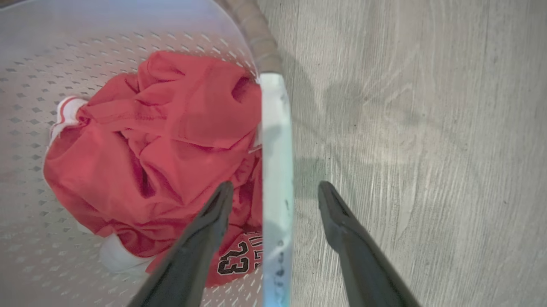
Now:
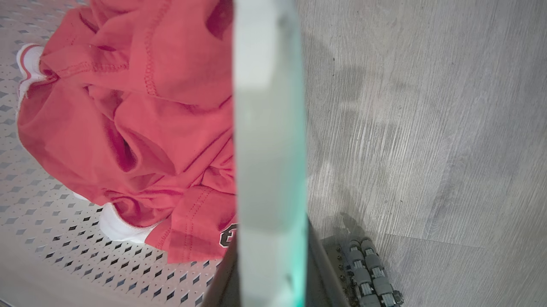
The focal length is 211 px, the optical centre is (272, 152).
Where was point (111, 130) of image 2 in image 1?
moved
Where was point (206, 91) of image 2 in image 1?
moved
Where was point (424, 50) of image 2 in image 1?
[456, 171]
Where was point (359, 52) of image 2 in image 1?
[357, 175]
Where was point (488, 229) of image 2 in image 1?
out of view
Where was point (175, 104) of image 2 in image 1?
moved
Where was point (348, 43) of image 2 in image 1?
[340, 162]
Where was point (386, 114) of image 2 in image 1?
[406, 266]
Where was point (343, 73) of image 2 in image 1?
hidden
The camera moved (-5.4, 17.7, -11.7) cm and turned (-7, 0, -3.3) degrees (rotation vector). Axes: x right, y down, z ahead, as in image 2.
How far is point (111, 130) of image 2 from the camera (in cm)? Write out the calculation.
In image 1: it moved, so can't triangulate
Depth: about 16.1 cm
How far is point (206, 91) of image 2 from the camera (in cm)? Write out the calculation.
In image 1: it moved, so can't triangulate
Depth: about 14.6 cm
